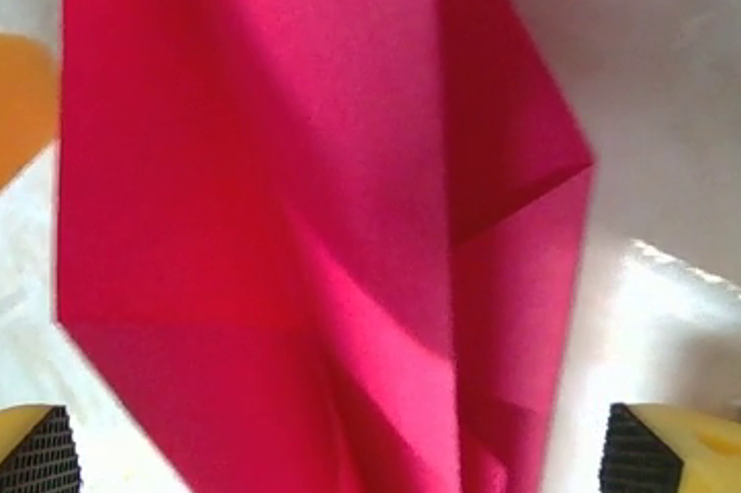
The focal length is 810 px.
**Question:** Could you estimate how far the paper located at (402,197) is from the fingertips of the gripper? Round it.
**Answer:** 0.03 meters.

